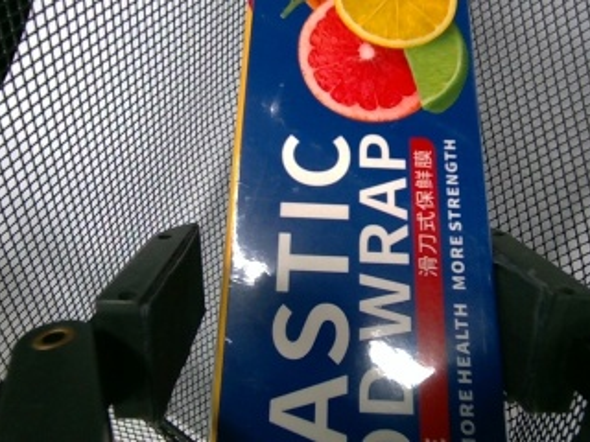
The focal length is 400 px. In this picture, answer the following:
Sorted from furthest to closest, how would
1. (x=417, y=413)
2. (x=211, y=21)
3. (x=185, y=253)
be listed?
(x=211, y=21) → (x=185, y=253) → (x=417, y=413)

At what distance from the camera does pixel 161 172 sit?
0.226 m

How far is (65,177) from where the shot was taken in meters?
0.253

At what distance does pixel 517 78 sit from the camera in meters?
0.162

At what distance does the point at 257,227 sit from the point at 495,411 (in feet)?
0.156

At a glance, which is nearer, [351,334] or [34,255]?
[351,334]

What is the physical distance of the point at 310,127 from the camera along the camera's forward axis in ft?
0.237

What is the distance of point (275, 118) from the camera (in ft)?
0.241

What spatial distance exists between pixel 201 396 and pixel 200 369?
0.55 inches

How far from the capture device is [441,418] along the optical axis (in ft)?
0.200

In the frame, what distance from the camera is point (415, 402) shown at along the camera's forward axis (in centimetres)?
6.2

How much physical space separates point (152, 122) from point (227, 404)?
203 millimetres

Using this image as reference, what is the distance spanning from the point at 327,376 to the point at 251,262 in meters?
0.022

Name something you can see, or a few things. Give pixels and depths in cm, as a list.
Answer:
- box (354, 229): 6.8 cm

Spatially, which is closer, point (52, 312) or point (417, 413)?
point (417, 413)

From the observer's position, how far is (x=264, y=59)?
89 millimetres

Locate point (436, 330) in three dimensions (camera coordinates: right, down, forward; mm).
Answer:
(23, 18, 64)

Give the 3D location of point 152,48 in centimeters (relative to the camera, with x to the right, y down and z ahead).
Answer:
(-8.4, -10.2, 23.5)
